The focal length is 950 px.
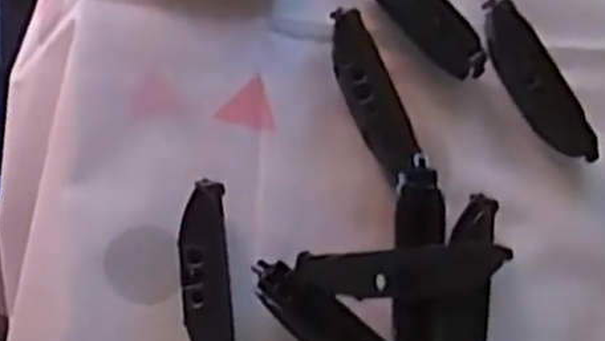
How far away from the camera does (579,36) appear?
0.436m

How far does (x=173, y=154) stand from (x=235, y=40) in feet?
0.197

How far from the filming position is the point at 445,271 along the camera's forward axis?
360 millimetres

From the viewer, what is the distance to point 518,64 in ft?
1.367

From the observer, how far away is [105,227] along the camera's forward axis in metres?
0.384

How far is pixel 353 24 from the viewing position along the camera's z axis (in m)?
0.410

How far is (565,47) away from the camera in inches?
17.08

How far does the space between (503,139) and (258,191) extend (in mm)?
111

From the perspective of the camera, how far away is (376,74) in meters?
0.402

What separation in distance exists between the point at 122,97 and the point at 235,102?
1.88 inches

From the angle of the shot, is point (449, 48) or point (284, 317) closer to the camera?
point (284, 317)

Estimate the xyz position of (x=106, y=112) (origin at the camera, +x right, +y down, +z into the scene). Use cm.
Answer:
(-8.3, -2.5, 39.9)

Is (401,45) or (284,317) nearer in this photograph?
(284,317)

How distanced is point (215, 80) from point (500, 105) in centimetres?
12.5

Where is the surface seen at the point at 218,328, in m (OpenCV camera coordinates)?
(-0.032, 0.060, 0.362)

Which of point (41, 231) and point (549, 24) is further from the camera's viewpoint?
point (549, 24)

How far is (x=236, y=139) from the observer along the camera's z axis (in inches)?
15.82

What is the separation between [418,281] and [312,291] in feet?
0.132

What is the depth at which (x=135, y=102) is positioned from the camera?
40.2cm

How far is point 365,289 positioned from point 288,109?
0.090 metres

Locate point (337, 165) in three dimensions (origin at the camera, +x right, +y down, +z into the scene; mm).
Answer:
(15, -2, 403)
